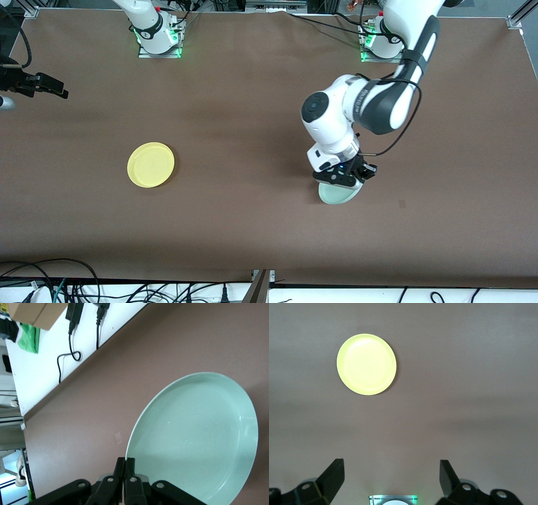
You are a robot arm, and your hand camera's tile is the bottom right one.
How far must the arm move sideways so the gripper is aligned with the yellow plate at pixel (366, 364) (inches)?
left: 4.1 inches
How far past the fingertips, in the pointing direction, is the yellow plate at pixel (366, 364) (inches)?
14.6 inches
